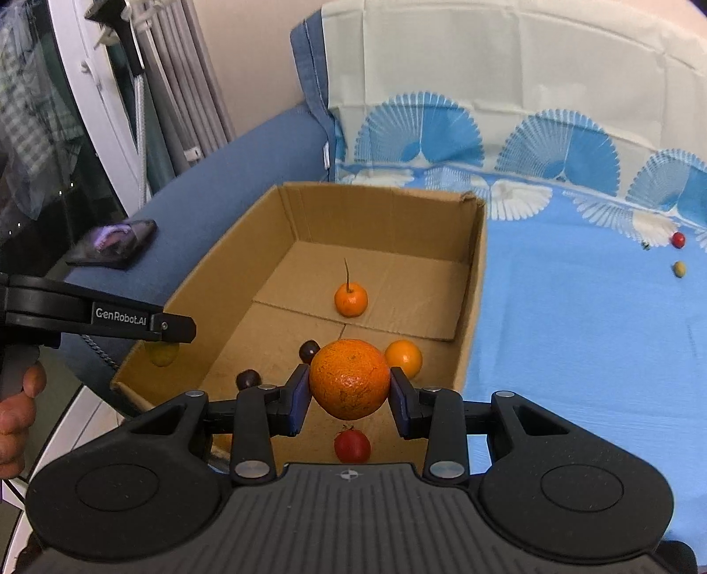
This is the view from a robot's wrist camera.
Query: Depth to the stemmed orange fruit at <351, 299>, please. Roughly is fine.
Result: 0.37 m
Query: Depth to the large orange at <348, 378>, please. Roughly is fine.
Result: 0.12 m
Query: Depth to the black phone at <115, 245>, please. Roughly is fine.
Result: 0.33 m
Query: Depth to the sheet at <574, 331>, please. Roughly is fine.
Result: 0.34 m
Query: Depth to the open cardboard box at <475, 282>, please. Roughly is fine.
Result: 0.27 m
Query: Depth to the red fruit at <352, 446>, please. Roughly is fine.
Result: 0.25 m
Query: In this picture, how far from the camera is point <543, 283>? Roughly is fine.
Result: 0.40 m
